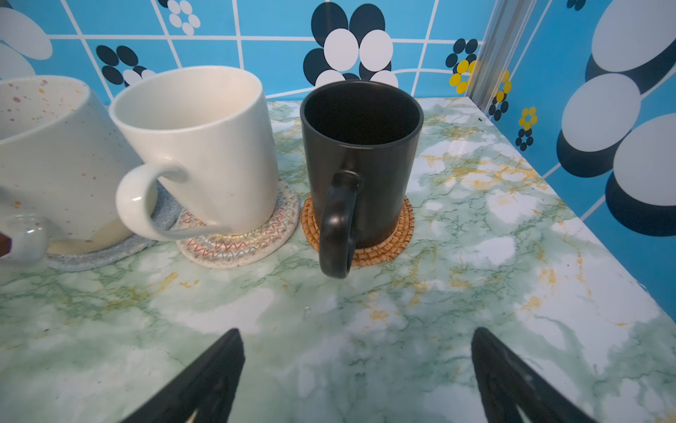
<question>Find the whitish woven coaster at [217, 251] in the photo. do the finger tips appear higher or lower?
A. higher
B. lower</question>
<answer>B</answer>
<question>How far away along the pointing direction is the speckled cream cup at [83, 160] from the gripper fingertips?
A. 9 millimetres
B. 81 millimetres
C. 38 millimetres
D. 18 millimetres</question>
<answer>B</answer>
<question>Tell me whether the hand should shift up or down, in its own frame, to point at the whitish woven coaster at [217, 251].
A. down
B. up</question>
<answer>A</answer>
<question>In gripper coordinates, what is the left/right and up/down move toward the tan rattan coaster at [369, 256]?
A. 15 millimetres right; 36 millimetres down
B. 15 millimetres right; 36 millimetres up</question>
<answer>A</answer>
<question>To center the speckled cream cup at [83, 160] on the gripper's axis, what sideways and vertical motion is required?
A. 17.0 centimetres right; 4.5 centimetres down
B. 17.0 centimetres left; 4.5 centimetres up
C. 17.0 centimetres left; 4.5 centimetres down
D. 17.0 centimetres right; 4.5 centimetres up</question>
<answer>B</answer>
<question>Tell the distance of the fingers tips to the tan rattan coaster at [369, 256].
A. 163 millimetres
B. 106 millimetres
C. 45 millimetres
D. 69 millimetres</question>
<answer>B</answer>
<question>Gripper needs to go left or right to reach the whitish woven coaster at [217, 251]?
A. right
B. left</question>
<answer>B</answer>
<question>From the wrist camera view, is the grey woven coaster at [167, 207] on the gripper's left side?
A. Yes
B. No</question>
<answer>A</answer>
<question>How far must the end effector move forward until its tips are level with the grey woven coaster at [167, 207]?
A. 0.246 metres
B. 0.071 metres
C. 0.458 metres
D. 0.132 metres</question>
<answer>D</answer>
